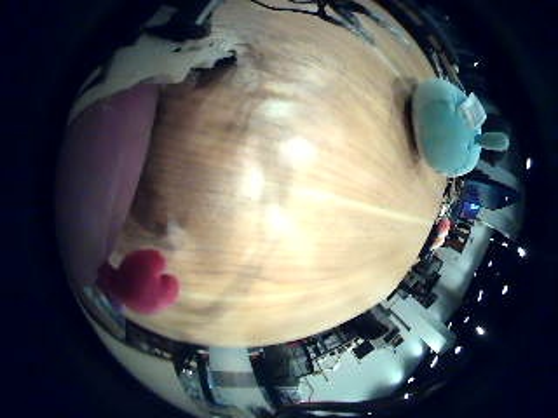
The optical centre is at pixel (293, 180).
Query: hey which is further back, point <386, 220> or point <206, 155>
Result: point <386, 220>
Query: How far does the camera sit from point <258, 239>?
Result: roughly 8.2 centimetres
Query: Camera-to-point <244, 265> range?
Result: roughly 8.5 centimetres
